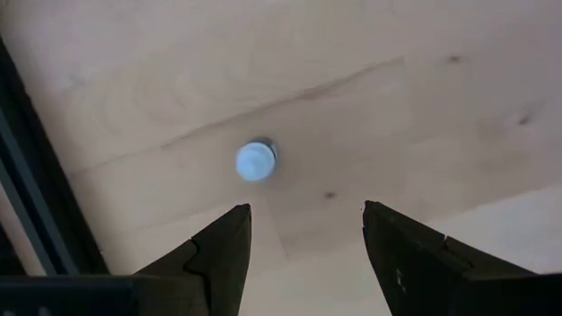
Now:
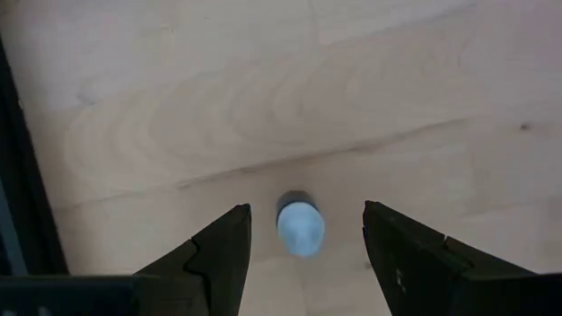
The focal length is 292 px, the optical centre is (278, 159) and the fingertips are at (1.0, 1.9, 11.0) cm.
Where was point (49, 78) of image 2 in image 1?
[45, 66]
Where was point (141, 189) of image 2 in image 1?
[134, 151]
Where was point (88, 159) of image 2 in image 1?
[87, 130]
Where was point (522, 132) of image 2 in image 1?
[451, 64]
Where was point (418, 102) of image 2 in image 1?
[357, 47]
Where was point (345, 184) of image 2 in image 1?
[300, 127]
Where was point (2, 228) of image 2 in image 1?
[34, 201]
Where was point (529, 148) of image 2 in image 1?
[458, 79]
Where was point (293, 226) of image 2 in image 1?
[245, 159]
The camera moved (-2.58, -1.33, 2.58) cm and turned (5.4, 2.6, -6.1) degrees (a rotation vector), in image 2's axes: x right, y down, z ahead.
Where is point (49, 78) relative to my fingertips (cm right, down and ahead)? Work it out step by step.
In image 1: (45, 66)
Lens distortion: small, but the point shifts too little to triangulate reliably
Estimated depth ≈ 13.8 cm
Right of the camera ≈ -11.0 cm
Down from the camera ≈ -3.9 cm
From the fingertips = (right, down, depth) − fingertips = (-11.0, -3.9, 13.8) − (1.0, 1.9, 11.0) = (-12.0, -5.8, 2.8) cm
If I closed now, would that point be between the fingertips? no
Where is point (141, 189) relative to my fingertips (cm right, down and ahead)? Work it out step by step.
In image 1: (134, 151)
Lens distortion: small
Without the rotation = (134, 151) rotated by (-5.4, -2.6, 6.1) degrees = (117, 162)
Parallax in y = 162 − 189 = -27 px
Pixels from centre = 162 − 159 = 3 px
Depth = (focal length × move down − pixels from centre × move ahead) / parallax = (292 × (-1.33) − 3 × 2.58) / (-27) = (-388.36 − 7.74) / (-27) = -396.1 / (-27) = 14.7 cm
Right of the camera = (x − centre x) × depth / focal length = (141 − 278) × 14.7 / 292 = -6.9 cm
Down from the camera = (y − centre y) × depth / focal length = (189 − 159) × 14.7 / 292 = 1.5 cm
From the fingertips = (right, down, depth) − fingertips = (-6.9, 1.5, 14.7) − (1.0, 1.9, 11.0) = (-7.9, -0.4, 3.7) cm
If I closed now, would that point be between the fingertips? no
